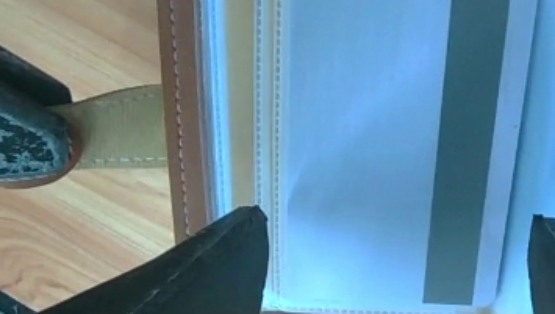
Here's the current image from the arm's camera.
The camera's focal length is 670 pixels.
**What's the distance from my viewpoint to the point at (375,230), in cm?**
16.2

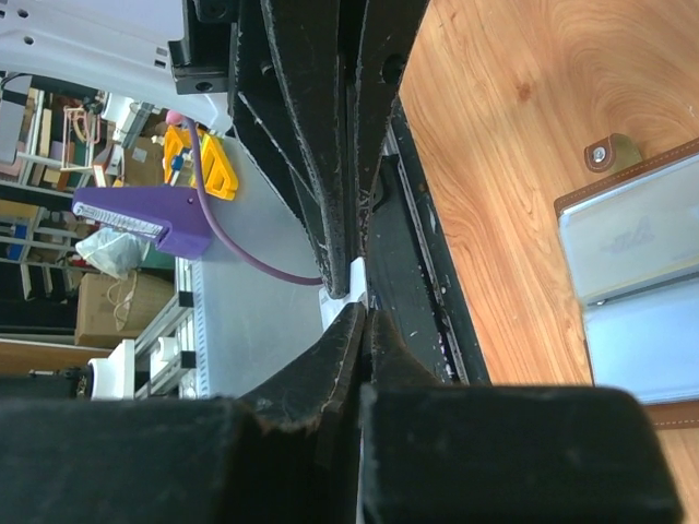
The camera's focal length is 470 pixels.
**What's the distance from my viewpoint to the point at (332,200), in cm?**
15.1

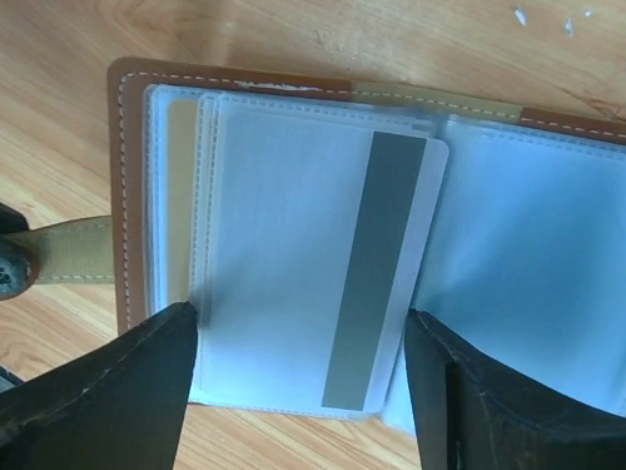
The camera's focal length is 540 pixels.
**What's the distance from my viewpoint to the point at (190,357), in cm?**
14.3

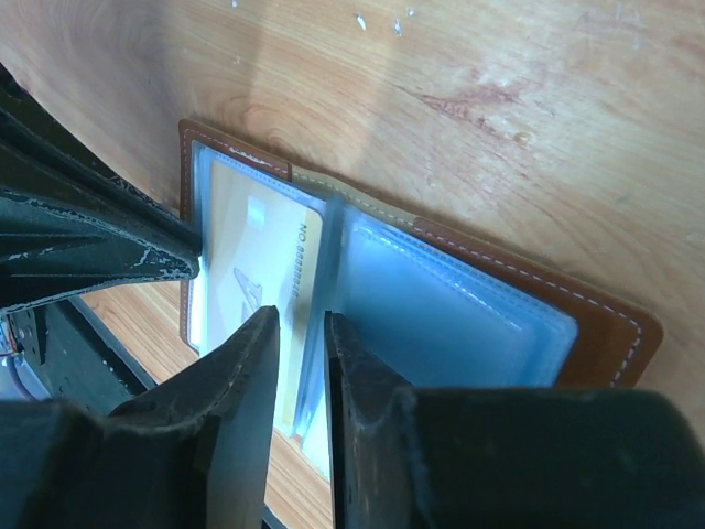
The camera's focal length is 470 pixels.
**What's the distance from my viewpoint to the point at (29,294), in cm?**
15.8

